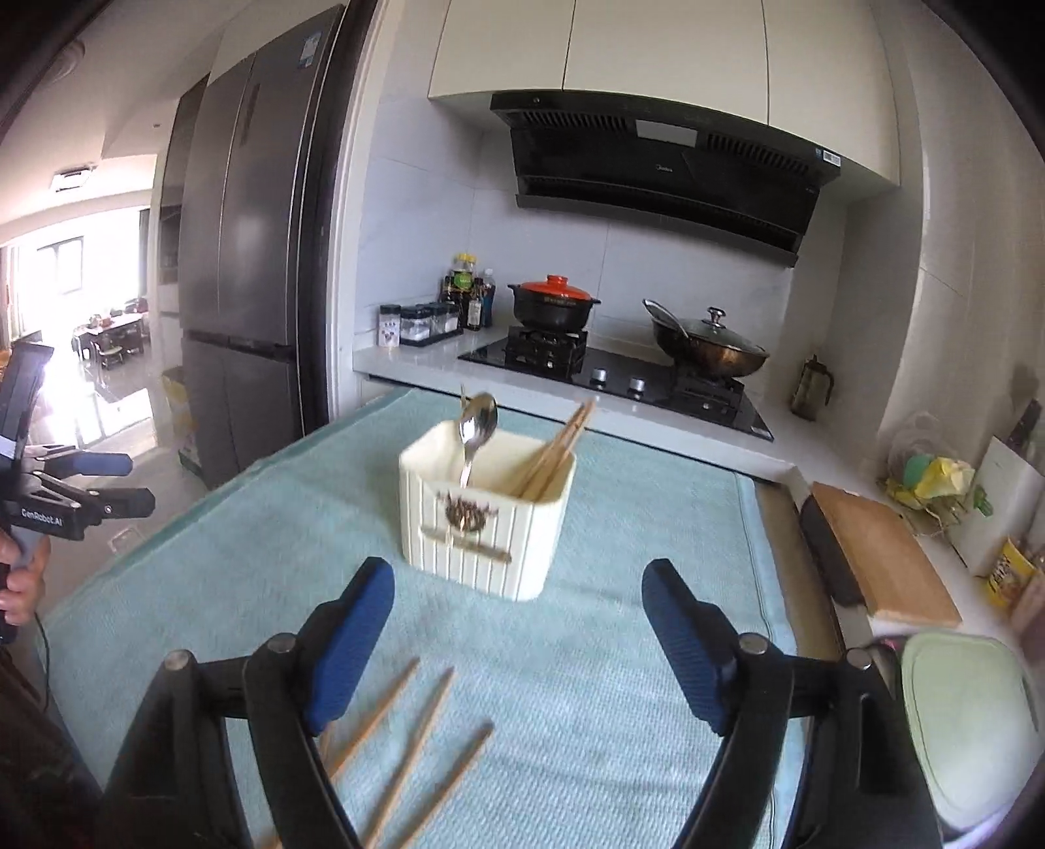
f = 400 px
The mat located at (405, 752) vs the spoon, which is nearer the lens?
The mat is nearer the lens.
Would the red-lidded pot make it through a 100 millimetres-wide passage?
No
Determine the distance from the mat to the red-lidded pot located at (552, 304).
950 millimetres
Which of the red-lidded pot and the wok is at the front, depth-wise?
Going with the wok.
